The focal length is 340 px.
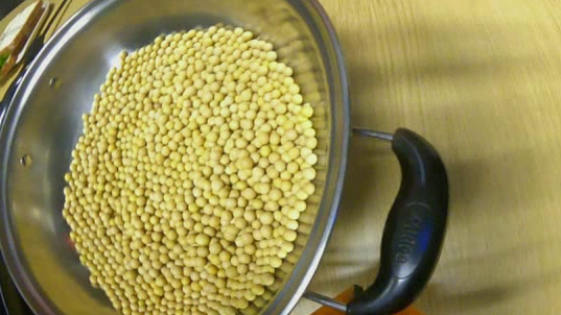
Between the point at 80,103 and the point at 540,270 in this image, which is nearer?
the point at 540,270

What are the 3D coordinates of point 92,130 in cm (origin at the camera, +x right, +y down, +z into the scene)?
(-15.7, -2.3, 24.4)

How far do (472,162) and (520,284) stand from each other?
84mm

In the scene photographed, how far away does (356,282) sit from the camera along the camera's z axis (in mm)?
162

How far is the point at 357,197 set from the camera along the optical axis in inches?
6.90

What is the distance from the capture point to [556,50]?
0.508 feet

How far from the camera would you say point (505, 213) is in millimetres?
146

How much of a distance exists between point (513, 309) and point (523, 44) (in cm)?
19.0

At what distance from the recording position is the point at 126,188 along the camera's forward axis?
220 millimetres

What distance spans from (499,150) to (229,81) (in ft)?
0.571

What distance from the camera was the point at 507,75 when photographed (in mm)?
164

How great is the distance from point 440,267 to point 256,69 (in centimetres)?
17.3

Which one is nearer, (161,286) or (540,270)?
(540,270)

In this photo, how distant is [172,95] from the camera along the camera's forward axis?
22.7cm

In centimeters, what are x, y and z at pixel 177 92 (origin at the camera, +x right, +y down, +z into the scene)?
(-7.5, -5.1, 22.6)

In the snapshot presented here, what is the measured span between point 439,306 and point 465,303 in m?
0.014

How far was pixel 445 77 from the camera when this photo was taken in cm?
17.7

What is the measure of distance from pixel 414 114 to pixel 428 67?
0.038 m

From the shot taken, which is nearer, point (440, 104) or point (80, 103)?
point (440, 104)

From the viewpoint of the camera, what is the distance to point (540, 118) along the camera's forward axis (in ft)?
0.492

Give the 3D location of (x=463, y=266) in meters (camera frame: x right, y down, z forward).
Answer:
(0.092, 0.067, 0.146)
